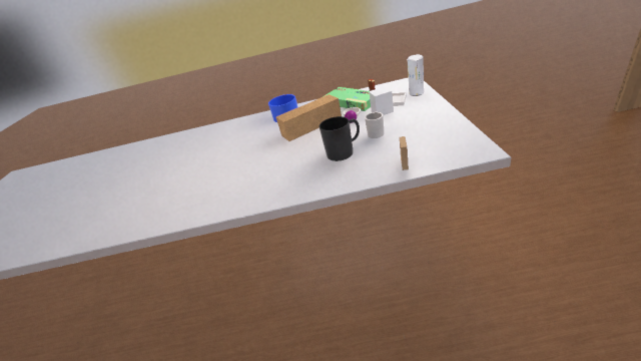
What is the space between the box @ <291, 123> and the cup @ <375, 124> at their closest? roughly 167 millimetres
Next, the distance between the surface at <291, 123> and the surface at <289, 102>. roughly 166 millimetres
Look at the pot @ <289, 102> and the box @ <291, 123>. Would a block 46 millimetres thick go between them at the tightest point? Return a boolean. true
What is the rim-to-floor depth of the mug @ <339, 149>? roughly 99 millimetres
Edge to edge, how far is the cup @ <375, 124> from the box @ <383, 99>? roughly 91 millimetres
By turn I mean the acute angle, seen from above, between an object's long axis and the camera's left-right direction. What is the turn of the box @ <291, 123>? roughly 31 degrees
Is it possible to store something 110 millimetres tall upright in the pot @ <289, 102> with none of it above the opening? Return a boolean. false
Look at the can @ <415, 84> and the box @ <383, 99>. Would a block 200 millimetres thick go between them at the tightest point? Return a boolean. false
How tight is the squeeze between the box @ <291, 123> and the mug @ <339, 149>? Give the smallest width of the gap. roughly 158 millimetres
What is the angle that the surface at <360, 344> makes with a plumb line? roughly 90 degrees
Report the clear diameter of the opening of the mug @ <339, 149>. roughly 80 millimetres
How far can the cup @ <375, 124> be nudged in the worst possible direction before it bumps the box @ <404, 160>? roughly 140 millimetres
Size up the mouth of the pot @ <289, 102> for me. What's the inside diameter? roughly 99 millimetres
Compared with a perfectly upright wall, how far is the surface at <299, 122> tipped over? roughly 0 degrees
